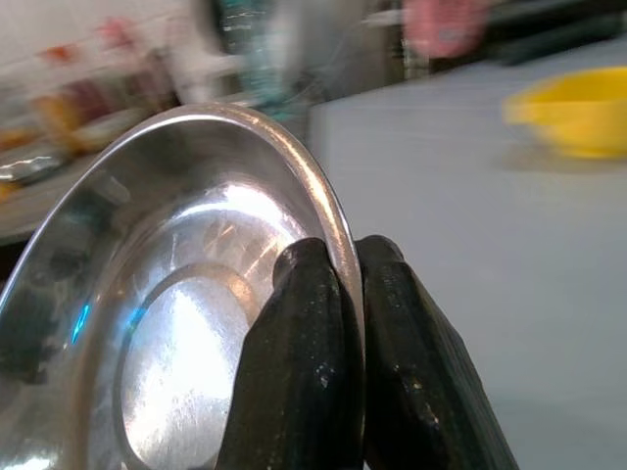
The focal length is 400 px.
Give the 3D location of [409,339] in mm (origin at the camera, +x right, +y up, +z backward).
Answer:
(15, -17, -62)

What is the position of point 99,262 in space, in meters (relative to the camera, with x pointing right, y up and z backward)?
(-0.090, -0.014, -0.169)

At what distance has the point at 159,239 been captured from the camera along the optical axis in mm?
164

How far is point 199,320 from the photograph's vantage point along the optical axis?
13.8 cm

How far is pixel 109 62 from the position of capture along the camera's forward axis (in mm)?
904

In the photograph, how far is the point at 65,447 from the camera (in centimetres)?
14.8

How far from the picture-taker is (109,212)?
16.3cm

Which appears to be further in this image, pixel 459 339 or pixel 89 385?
pixel 89 385

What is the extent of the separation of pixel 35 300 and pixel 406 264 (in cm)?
15.5

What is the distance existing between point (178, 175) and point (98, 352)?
0.080 metres

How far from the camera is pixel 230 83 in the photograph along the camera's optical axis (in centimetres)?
83.3

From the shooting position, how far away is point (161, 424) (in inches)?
5.24

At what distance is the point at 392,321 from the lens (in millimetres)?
65

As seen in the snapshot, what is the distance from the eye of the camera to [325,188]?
3.47 inches

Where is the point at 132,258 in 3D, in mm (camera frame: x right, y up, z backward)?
(-76, -12, -169)

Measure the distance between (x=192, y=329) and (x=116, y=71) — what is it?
37.82 inches

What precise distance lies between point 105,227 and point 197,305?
0.058 metres

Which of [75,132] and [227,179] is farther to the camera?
[75,132]

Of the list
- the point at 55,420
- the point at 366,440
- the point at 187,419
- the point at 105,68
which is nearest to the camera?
the point at 366,440

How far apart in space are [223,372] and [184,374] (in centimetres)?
1.7

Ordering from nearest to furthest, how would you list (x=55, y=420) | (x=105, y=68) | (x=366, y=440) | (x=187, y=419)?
(x=366, y=440) → (x=187, y=419) → (x=55, y=420) → (x=105, y=68)

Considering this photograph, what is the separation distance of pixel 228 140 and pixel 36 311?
11.0 centimetres

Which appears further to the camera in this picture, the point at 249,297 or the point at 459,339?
the point at 249,297
